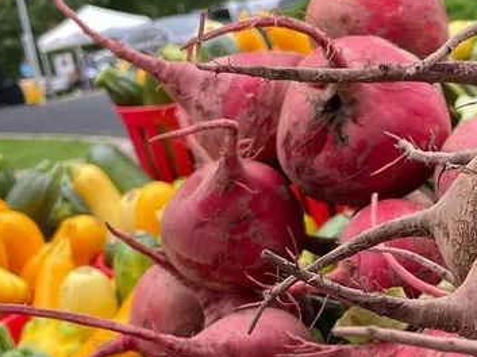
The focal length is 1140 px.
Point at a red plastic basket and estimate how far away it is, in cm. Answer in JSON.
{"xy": [157, 150], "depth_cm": 108.9}
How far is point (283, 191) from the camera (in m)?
0.66
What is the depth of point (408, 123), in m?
0.65
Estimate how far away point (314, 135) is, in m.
0.64
